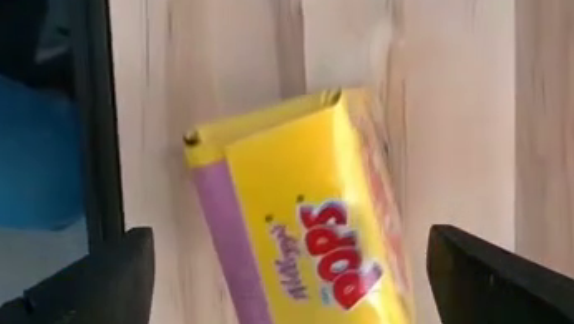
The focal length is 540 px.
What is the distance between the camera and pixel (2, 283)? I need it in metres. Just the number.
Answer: 1.077
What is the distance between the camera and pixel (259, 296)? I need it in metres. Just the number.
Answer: 0.130
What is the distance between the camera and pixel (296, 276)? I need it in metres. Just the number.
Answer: 0.127
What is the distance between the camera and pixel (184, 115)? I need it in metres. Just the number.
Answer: 0.261
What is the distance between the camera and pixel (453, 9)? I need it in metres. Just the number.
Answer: 0.233
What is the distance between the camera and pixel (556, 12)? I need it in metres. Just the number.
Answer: 0.226
